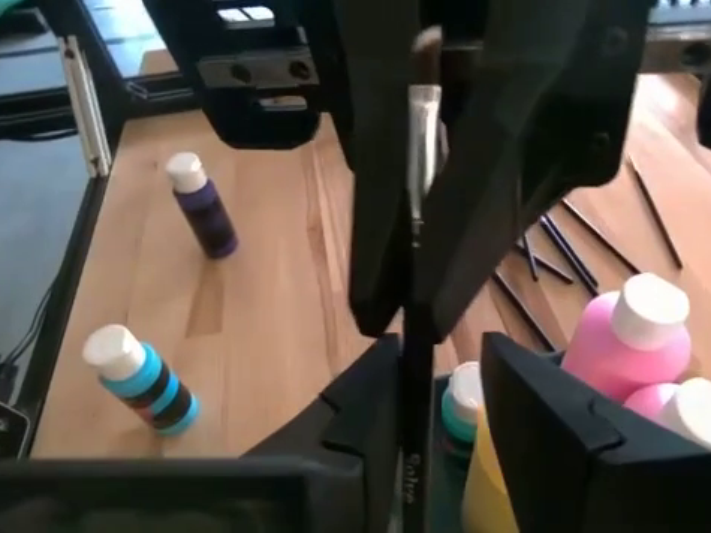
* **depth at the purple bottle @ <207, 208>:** 0.43 m
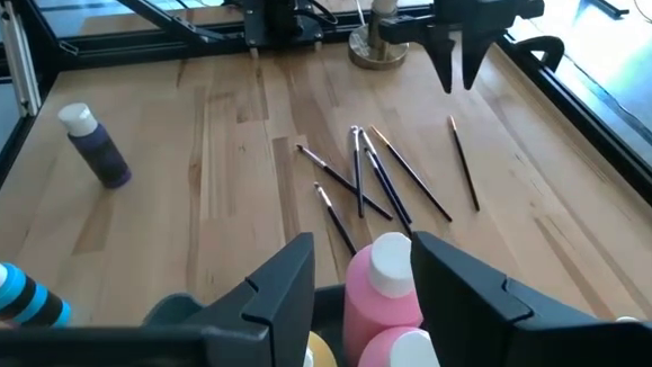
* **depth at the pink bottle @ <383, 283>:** 0.18 m
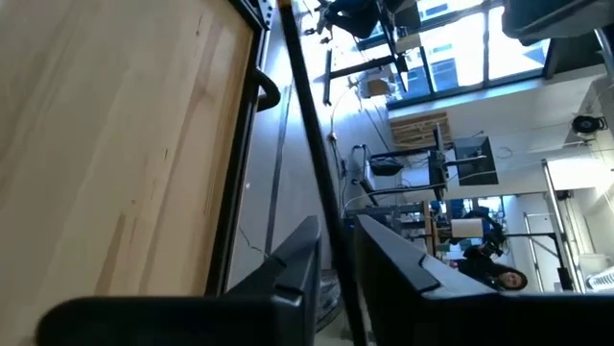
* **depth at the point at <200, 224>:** 0.42 m
